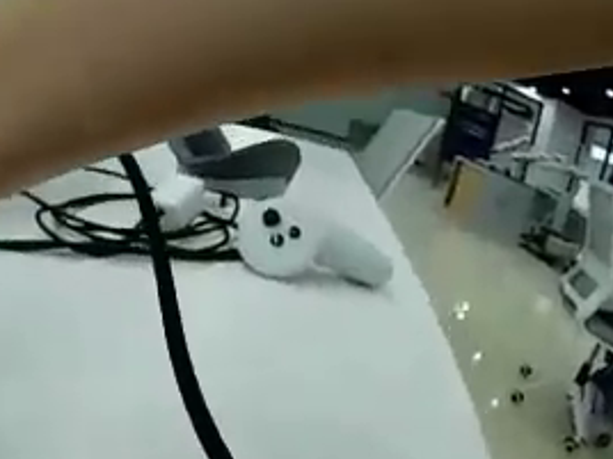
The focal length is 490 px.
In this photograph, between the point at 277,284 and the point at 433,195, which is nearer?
the point at 277,284

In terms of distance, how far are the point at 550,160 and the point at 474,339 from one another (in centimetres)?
431.5

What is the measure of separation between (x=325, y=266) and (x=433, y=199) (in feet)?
19.321

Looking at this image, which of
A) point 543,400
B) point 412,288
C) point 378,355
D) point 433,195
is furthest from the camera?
point 433,195

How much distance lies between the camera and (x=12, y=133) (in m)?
0.089

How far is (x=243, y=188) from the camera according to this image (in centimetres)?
54.1

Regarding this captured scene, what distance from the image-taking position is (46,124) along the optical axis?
91 millimetres

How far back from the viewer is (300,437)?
0.213 m

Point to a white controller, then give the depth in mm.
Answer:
(296, 240), 386 mm

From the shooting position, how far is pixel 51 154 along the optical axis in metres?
0.095

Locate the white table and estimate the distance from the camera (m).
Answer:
[33,361], 0.202 m

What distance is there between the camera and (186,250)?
373mm

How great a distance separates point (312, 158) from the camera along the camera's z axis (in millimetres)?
1174

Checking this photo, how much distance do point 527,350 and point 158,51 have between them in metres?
3.077

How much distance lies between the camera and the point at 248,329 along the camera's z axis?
0.296 metres

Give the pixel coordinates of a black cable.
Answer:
[193, 393]

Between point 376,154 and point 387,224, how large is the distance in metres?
0.509

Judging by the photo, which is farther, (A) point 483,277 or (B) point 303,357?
(A) point 483,277

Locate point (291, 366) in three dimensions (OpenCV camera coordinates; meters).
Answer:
(-0.008, 0.077, 0.269)

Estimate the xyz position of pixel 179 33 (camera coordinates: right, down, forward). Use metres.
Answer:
(-0.022, -0.040, 0.089)
